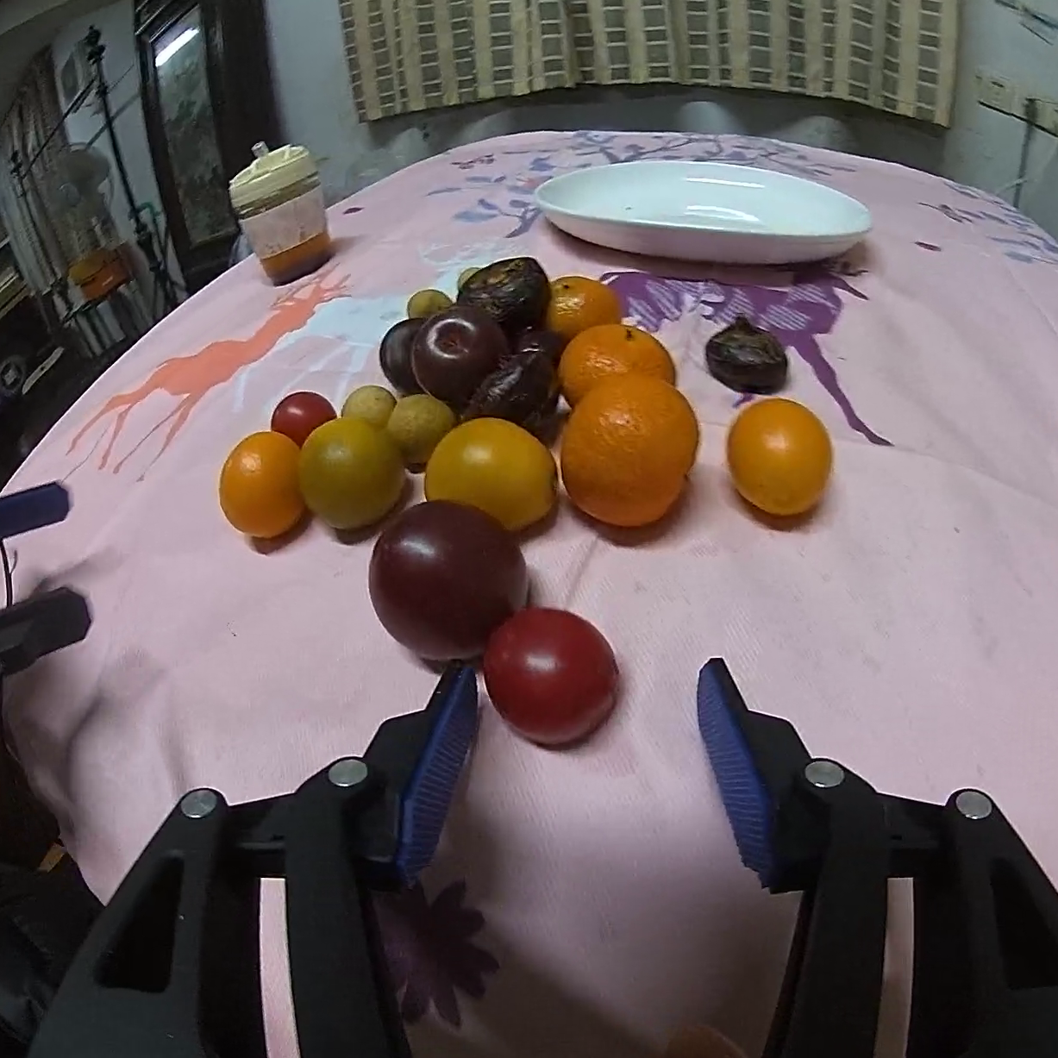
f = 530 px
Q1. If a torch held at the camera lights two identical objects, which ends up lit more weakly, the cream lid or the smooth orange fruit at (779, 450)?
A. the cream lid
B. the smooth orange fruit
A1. A

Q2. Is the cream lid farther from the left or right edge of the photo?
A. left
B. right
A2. B

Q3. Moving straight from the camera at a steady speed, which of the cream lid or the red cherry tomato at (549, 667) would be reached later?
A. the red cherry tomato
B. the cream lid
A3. B

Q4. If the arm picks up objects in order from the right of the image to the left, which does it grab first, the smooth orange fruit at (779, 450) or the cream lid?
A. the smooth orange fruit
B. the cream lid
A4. A

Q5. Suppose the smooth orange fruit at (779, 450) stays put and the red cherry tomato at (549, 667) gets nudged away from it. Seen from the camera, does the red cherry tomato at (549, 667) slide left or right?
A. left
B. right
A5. A

